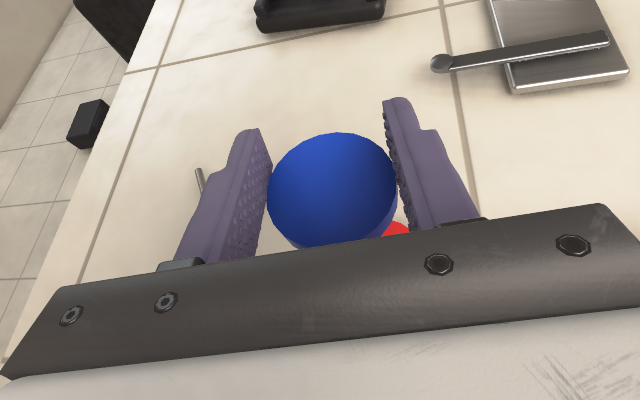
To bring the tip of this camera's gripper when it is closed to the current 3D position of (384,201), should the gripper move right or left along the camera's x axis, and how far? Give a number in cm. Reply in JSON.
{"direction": "right", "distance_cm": 2.2}

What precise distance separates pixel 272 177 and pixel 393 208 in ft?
0.166

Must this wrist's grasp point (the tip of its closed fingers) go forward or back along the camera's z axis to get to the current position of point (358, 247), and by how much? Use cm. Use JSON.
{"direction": "back", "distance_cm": 8.4}

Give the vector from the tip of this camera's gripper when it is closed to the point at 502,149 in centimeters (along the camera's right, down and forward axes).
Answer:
(12.0, -0.6, 8.6)

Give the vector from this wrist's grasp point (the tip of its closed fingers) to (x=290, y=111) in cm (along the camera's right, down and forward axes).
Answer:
(-2.7, -4.9, 15.6)

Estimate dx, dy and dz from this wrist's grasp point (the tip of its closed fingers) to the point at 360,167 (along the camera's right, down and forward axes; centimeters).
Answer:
(1.4, 1.5, -1.2)

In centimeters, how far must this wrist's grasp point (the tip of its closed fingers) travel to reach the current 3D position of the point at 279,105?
17.6

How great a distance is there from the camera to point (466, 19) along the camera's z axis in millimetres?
300

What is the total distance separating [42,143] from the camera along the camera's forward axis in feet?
5.801

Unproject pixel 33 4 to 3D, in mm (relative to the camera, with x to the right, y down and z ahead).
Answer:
(-1761, -1202, 2171)

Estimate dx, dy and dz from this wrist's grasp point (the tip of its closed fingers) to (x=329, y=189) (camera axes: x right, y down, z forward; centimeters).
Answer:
(0.2, 2.4, -1.4)

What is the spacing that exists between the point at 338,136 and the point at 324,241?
47mm

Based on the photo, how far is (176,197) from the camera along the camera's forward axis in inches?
11.62

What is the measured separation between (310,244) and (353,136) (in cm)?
4.9

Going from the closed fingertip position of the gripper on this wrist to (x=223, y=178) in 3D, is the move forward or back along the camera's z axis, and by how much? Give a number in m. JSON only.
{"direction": "back", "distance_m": 0.029}

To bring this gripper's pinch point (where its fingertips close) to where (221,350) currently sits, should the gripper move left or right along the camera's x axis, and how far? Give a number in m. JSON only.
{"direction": "left", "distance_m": 0.018}

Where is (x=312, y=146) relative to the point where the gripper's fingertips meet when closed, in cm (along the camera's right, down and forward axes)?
(-0.5, 0.5, -0.2)

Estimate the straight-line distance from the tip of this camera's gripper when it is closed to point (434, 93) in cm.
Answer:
16.0

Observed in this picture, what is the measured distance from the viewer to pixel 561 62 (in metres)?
0.244

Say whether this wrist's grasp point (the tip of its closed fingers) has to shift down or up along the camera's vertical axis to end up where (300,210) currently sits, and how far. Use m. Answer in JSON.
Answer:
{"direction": "down", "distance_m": 0.032}
